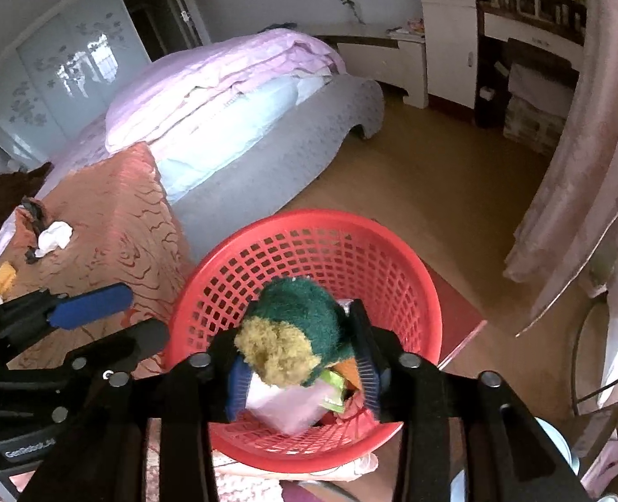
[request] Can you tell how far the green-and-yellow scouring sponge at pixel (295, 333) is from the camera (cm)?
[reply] Around 8.1 cm
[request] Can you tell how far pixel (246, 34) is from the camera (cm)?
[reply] Around 251.7 cm
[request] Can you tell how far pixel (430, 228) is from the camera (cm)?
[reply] Around 85.6 cm
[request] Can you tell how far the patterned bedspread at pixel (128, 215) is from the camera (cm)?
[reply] Around 26.1 cm
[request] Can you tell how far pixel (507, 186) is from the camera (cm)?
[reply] Around 86.3 cm
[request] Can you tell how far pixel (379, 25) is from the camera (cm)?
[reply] Around 132.7 cm
